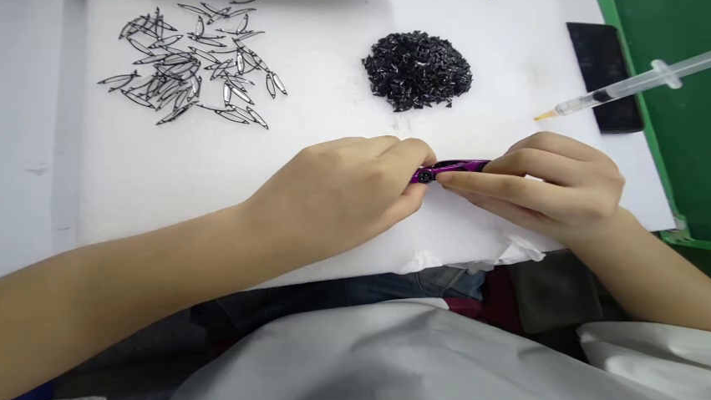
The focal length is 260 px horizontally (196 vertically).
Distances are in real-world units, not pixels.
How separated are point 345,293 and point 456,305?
0.14 metres

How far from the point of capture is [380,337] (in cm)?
29.7

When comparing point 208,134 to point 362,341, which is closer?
point 208,134

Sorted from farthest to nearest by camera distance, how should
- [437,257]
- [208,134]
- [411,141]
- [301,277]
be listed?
[437,257]
[301,277]
[208,134]
[411,141]

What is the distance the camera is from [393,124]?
203 mm

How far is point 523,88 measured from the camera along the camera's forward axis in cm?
22.9

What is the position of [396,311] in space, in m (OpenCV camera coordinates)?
(0.042, 0.157, 0.329)

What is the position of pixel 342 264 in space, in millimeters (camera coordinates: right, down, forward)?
(-10, 57, 195)

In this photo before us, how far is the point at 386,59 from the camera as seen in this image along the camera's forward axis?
0.19 meters

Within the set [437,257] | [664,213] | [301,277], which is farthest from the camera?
[664,213]

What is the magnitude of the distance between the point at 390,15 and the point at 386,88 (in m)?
0.09

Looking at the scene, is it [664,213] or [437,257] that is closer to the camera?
[437,257]

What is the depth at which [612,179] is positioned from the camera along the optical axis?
5.74 inches

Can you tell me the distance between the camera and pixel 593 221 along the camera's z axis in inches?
5.86

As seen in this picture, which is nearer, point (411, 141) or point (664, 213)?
point (411, 141)

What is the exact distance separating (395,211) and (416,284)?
29.2 centimetres

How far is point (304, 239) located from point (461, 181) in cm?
10.0

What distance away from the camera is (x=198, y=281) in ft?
0.39

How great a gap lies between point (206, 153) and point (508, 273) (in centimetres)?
84.8

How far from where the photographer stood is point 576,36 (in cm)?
24.9

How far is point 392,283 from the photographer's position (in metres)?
0.39

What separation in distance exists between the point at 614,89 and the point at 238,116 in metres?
0.26

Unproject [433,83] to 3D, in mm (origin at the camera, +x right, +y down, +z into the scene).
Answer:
(61, -122, 194)
